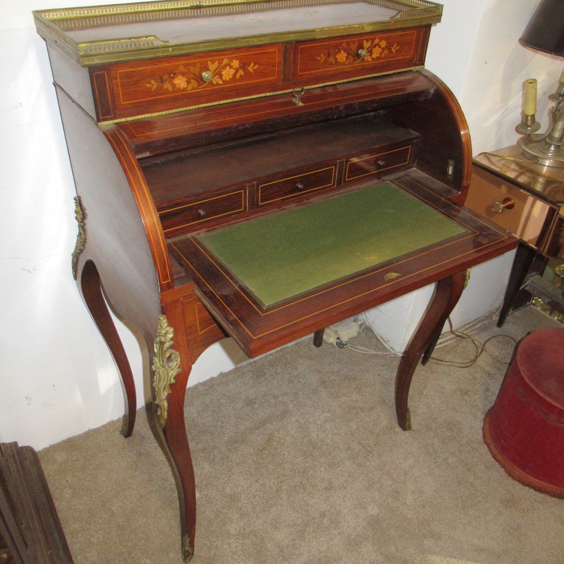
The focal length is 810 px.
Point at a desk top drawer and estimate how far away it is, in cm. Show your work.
Location: (191, 79)
Opposite edges: (95, 94), (281, 65)
Span in the image = sqrt((281 - 95)^2 + (94 - 65)^2) = 188 px
Real span: about 33.5 cm
Distance = focal length * real span / span in the image = 810 * 33.5 / 188 = 144.3 cm
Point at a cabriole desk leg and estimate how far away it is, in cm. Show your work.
Location: (110, 340)
Opposite edges: (87, 260), (132, 431)
Span in the image = sqrt((132 - 87)^2 + (431 - 260)^2) = 177 px
Real span: about 41.4 cm
Distance = focal length * real span / span in the image = 810 * 41.4 / 177 = 189.5 cm
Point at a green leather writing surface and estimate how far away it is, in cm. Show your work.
Location: (326, 240)
Opposite edges: (216, 259), (455, 223)
Span in the image = sqrt((455 - 216)^2 + (259 - 223)^2) = 242 px
Real span: about 48.0 cm
Distance = focal length * real span / span in the image = 810 * 48.0 / 242 = 160.7 cm
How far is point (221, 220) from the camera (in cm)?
162.6
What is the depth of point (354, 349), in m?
2.458
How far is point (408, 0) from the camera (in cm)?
170.6
